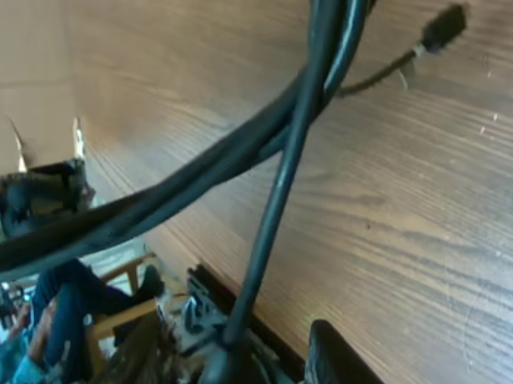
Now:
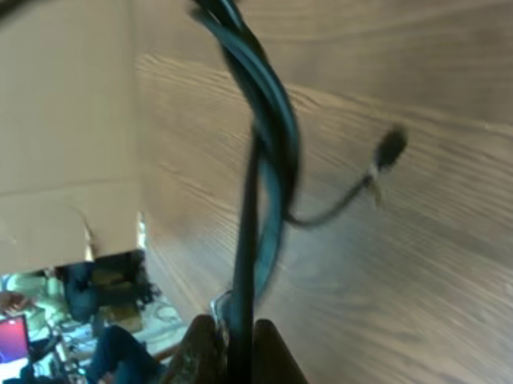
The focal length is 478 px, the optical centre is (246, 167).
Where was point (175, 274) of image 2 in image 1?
[117, 178]
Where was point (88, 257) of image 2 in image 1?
[21, 167]
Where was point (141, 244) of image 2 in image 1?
[79, 152]
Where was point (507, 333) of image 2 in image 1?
[476, 177]
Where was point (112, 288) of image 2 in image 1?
[52, 216]
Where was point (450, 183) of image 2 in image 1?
[421, 23]
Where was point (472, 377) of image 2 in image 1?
[436, 229]
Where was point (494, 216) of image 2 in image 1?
[469, 51]
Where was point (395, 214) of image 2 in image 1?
[358, 69]
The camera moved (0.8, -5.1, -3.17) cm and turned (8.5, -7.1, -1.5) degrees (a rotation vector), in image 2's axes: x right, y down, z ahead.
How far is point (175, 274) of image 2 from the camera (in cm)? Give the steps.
In image 1: (117, 178)
Lens distortion: small
Without the rotation = (117, 178) rotated by (-8.5, 7.1, 1.5) degrees = (176, 246)
Disparity in y = 246 − 274 = -28 px
Pixels from centre = 246 − 167 = 79 px
Depth = (focal length × move down − pixels from centre × move ahead) ÷ disparity = (478 × (-5.1) − 79 × (-3.17)) ÷ (-28) = (-2437.8 − (-250.43)) ÷ (-28) = -2187.37 ÷ (-28) = 78.1 cm
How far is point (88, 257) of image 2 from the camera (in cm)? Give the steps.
In image 1: (21, 167)
Lens distortion: small
Without the rotation = (21, 167) rotated by (-8.5, 7.1, 1.5) degrees = (87, 232)
Disparity in y = 232 − 257 = -25 px
Pixels from centre = 232 − 167 = 65 px
Depth = (focal length × move down − pixels from centre × move ahead) ÷ disparity = (478 × (-5.1) − 65 × (-3.17)) ÷ (-25) = (-2437.8 − (-206.05)) ÷ (-25) = -2231.75 ÷ (-25) = 89.3 cm
